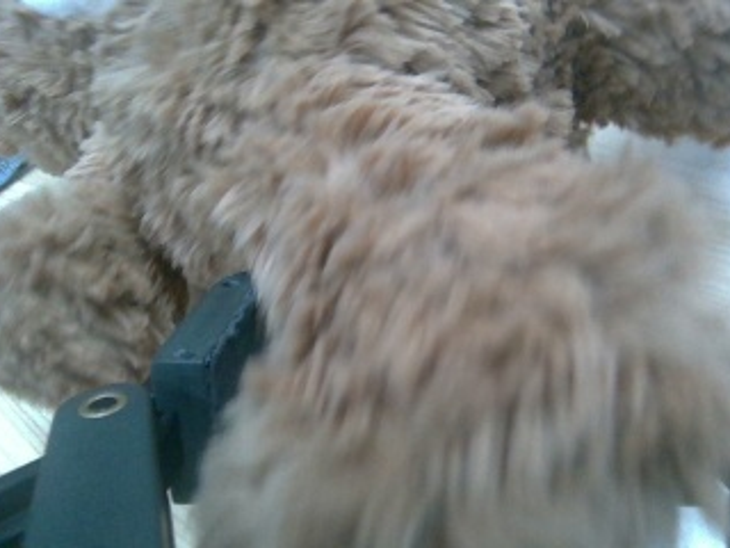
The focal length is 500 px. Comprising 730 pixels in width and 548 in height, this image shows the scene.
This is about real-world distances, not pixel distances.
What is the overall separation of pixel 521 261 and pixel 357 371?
28 mm

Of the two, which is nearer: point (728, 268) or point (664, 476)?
point (664, 476)

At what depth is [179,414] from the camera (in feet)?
0.24

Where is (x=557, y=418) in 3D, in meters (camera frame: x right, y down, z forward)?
(0.024, 0.018, 0.061)

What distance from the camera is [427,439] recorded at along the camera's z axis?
0.06 m

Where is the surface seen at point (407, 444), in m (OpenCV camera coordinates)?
(0.006, 0.022, 0.064)

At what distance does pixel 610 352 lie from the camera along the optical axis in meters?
0.06

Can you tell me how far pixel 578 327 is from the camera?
0.215 feet

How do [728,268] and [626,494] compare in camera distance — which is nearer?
[626,494]

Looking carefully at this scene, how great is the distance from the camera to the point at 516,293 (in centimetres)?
6.8

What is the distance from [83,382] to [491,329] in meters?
0.09

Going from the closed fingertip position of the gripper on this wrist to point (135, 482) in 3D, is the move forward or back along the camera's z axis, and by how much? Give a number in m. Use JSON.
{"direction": "back", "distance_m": 0.054}

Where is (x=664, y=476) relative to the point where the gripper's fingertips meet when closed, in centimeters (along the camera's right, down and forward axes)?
(2.4, 1.8, -5.4)

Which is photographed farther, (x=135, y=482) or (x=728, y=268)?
(x=728, y=268)

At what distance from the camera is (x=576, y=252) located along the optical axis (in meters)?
0.07

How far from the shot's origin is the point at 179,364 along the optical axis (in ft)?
0.25

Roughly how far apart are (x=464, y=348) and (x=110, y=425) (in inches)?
1.92

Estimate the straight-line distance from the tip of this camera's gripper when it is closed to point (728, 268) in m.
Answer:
0.10

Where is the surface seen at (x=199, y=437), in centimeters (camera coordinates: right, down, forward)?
(-2.5, 2.4, 7.4)

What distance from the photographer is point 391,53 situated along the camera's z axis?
92 millimetres

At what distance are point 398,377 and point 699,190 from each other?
154 mm

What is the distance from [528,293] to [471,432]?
0.02m

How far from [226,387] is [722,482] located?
68mm

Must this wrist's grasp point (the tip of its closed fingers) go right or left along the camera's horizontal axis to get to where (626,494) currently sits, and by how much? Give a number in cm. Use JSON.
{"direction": "right", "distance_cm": 1.9}

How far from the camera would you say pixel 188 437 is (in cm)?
7.4
